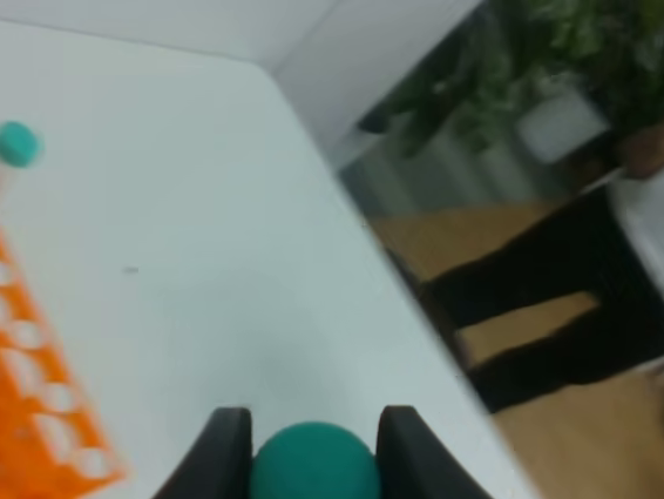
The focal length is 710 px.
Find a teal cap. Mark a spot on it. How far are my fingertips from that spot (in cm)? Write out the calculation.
Where the fingertips would meet: at (315, 459), depth ≈ 12.4 cm
Teal cap: at (316, 487), depth ≈ 10.8 cm
Ahead = object depth − fingertip depth = 10.8 − 12.4 = -1.6 cm
Right of the fingertips ≈ 0.0 cm
Down from the fingertips ≈ 0.0 cm
Straight-line distance = √(ahead² + right² + down²) = √((-1.6)² + 0.0² + 0.0²) = 1.6 cm
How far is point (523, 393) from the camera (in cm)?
163.1
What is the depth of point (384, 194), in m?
2.65
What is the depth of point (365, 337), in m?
0.67
